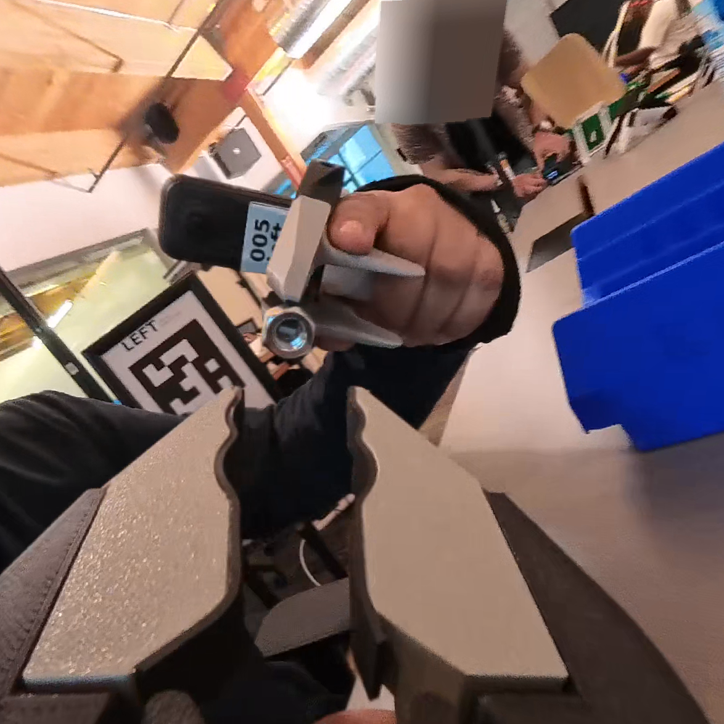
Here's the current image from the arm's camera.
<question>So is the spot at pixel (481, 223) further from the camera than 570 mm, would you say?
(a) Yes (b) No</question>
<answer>b</answer>
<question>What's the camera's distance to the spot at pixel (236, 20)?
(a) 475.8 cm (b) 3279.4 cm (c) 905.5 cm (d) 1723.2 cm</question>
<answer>a</answer>
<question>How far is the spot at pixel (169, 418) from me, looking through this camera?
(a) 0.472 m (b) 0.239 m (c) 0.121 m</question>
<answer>a</answer>
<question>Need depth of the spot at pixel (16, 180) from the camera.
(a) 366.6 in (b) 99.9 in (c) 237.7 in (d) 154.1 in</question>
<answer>d</answer>
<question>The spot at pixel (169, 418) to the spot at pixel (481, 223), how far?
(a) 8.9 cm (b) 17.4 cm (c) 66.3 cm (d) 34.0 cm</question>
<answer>d</answer>
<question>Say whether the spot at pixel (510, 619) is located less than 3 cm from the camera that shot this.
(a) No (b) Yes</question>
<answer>a</answer>
